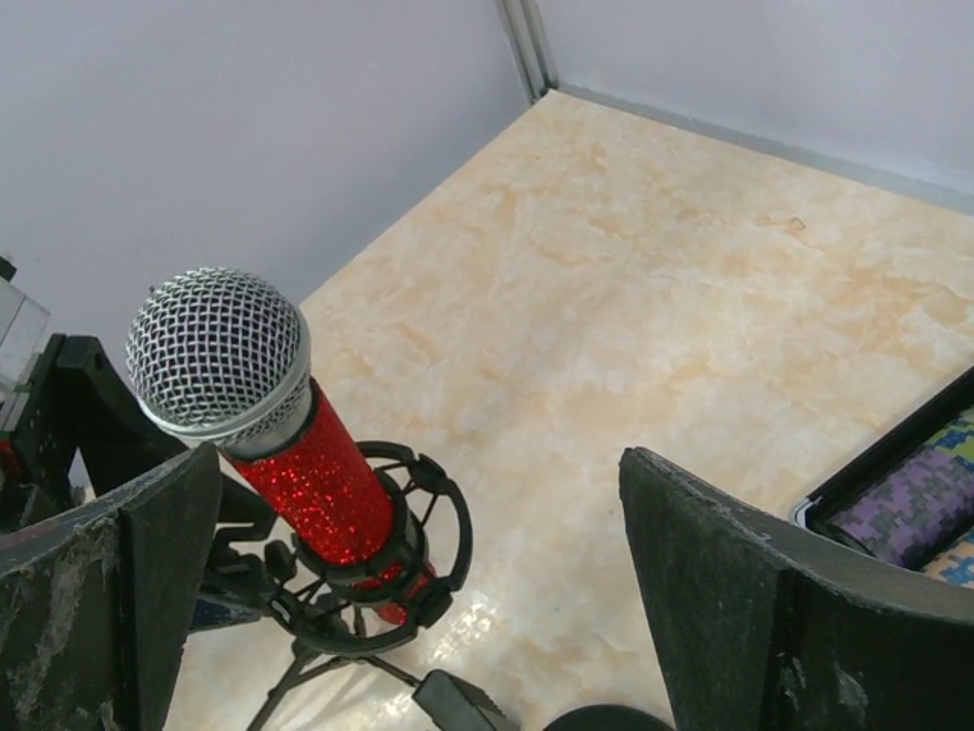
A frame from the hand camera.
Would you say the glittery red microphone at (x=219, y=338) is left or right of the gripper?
Left, as far as I can tell.
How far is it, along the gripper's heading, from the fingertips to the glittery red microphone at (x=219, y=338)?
About 40 mm.
